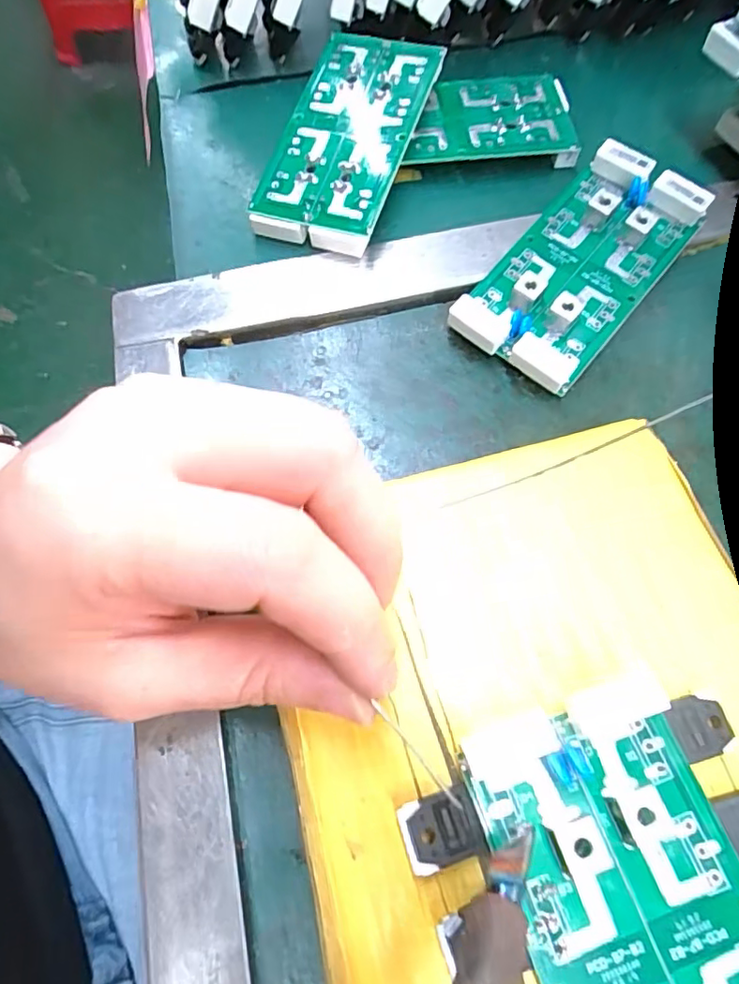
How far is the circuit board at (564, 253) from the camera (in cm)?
21.8
